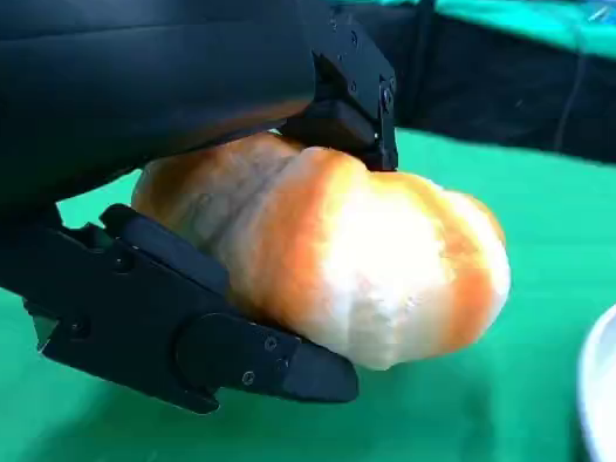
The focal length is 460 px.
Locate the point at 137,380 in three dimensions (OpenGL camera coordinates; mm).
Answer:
(-31, -27, -84)

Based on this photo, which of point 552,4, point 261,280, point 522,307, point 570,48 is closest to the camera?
point 261,280

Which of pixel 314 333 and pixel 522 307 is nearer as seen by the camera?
pixel 314 333

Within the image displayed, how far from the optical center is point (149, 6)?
63mm

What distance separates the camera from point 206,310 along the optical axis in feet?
0.296

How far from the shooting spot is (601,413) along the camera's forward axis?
150 mm

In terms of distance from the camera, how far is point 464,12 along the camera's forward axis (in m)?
0.670

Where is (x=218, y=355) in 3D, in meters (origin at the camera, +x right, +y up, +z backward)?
(-0.017, -0.024, -0.090)

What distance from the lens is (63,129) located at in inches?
2.33

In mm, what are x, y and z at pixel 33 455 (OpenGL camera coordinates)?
(-82, -68, -140)

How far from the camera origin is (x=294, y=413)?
159 millimetres

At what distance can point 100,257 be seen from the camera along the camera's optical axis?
3.08 inches

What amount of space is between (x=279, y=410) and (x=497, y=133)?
69.3cm

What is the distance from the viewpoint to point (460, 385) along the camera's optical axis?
0.174 m

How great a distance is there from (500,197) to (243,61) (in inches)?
11.60

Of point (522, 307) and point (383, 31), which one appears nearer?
point (522, 307)

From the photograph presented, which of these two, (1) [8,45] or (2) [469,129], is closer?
(1) [8,45]

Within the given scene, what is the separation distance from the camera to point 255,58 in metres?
0.075

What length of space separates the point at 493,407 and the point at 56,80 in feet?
0.551

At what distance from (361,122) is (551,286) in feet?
0.551

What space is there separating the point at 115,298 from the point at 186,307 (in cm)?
1.3

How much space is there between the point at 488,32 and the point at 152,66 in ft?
2.369

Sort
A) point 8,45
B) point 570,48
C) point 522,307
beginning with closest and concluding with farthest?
point 8,45 < point 522,307 < point 570,48
